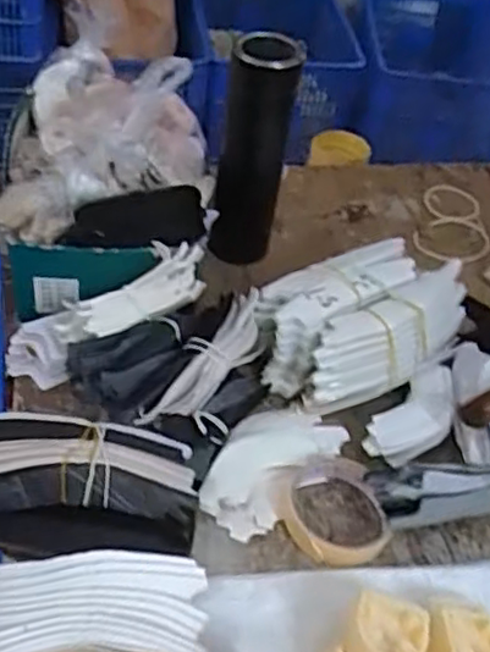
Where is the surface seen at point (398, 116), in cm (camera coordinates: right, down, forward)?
(40.9, -56.0, 210.4)

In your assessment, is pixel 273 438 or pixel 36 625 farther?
pixel 273 438

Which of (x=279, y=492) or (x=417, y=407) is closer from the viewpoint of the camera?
(x=279, y=492)

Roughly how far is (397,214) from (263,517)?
18.53 inches

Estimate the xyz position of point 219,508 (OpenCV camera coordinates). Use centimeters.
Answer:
(-2.0, 14.4, 58.9)

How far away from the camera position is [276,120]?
71.8cm

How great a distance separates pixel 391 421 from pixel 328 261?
16.7 centimetres

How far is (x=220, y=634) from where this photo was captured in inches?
20.88

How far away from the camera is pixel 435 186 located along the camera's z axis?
974 mm

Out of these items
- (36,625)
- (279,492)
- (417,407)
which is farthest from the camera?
(417,407)

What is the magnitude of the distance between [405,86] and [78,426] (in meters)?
1.724

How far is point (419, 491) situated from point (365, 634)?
0.130 meters

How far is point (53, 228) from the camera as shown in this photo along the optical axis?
25.98 inches

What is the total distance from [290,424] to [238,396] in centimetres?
5.1

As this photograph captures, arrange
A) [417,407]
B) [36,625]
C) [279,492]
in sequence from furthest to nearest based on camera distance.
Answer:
1. [417,407]
2. [279,492]
3. [36,625]

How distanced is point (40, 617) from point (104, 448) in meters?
0.128

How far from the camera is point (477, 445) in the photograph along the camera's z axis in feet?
2.131

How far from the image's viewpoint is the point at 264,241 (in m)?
0.810

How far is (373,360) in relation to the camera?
2.170 feet

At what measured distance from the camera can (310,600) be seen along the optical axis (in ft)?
1.817

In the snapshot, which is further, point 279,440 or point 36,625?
point 279,440

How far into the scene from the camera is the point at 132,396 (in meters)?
0.628

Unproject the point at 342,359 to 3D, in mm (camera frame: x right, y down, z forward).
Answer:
(82, 29, 650)
